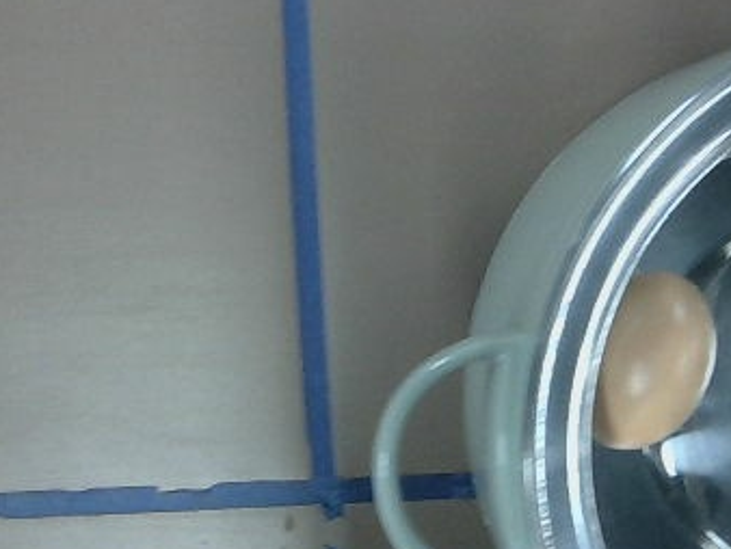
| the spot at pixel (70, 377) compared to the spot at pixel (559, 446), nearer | The spot at pixel (559, 446) |
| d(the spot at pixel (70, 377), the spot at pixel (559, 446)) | 0.21m |
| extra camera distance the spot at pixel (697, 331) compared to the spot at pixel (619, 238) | 0.06m |
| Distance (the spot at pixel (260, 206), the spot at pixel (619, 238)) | 0.17m |
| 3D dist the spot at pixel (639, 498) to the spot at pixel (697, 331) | 0.06m |
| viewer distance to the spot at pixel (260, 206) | 0.37m |
